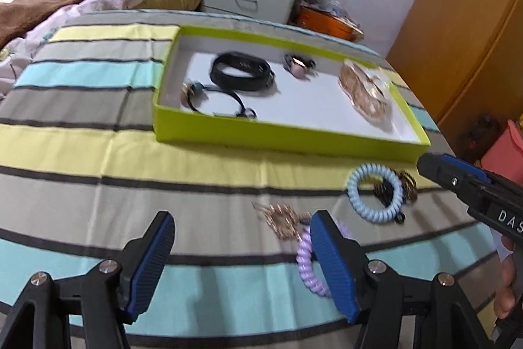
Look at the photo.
Does the black wristband at pixel (260, 78) stretch wider than 9 centimetres? (yes/no) -> no
